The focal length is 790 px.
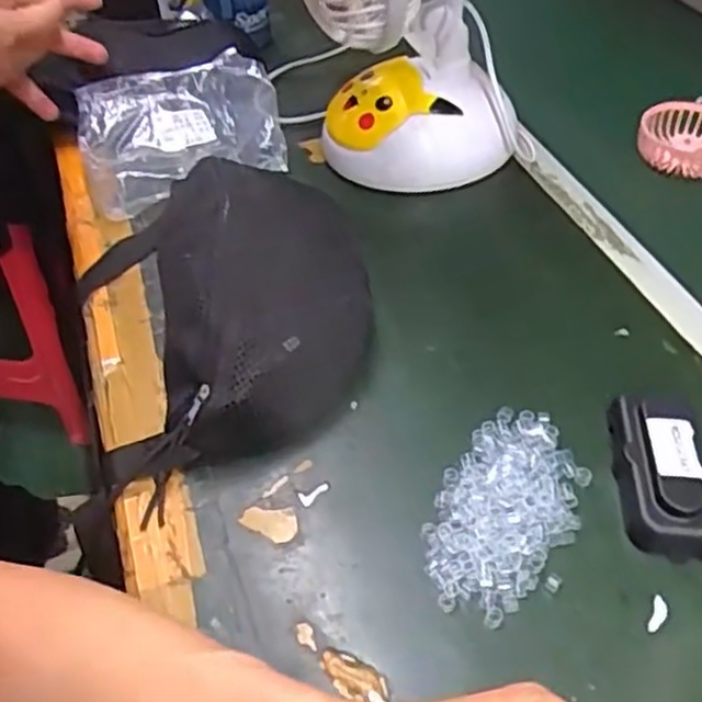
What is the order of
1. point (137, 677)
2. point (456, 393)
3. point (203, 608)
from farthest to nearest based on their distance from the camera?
point (456, 393) → point (203, 608) → point (137, 677)

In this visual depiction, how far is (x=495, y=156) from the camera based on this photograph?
69.8 cm

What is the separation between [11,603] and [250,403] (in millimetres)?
172

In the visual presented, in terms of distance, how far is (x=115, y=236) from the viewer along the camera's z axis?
0.647 meters

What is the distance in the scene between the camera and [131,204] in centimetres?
67.1

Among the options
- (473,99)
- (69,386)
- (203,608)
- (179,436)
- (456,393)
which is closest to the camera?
(203,608)

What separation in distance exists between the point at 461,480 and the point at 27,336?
95.7cm

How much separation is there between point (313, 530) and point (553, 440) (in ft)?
0.526

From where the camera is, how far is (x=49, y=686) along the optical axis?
35.1 cm

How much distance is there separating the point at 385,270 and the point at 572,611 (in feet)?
0.858

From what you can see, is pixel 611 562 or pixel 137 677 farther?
pixel 611 562

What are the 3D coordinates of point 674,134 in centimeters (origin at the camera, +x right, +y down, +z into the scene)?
(30.6, -20.6, 76.3)

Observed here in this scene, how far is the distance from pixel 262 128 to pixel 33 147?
338 millimetres

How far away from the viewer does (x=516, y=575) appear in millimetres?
441

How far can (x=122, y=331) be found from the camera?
1.894ft

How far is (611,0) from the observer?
2.961 feet

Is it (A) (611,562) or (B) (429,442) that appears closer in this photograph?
(A) (611,562)

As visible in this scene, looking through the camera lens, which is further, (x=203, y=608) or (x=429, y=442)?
(x=429, y=442)

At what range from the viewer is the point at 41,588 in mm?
389

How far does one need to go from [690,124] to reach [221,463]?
1.858 ft

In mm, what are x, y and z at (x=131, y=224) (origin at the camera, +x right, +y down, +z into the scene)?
(-187, -108, 659)

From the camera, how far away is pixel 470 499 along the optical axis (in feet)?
1.534

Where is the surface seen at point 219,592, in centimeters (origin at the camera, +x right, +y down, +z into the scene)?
(-7.3, 13.4, 43.9)
